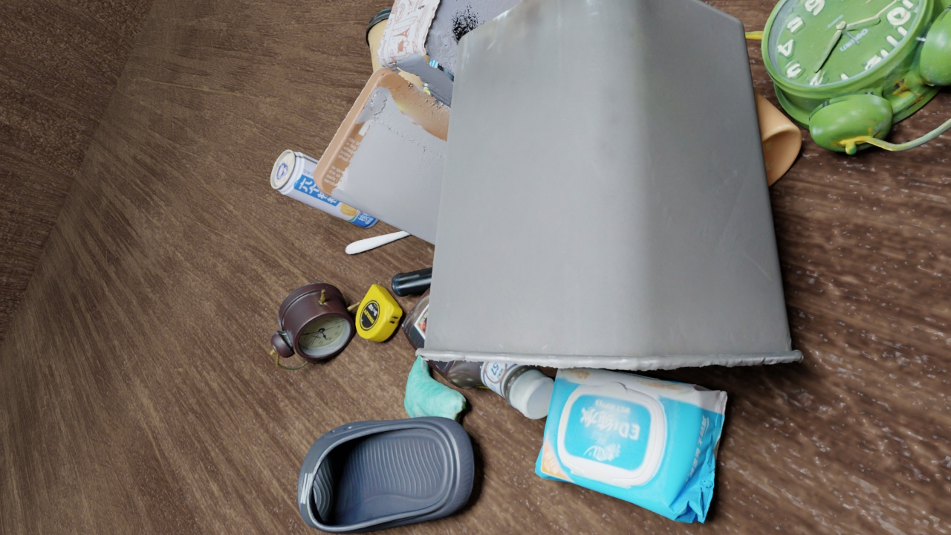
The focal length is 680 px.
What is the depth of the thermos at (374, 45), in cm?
85.0
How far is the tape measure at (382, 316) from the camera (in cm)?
76.9
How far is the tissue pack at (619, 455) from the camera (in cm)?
48.5
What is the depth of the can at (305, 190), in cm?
83.2
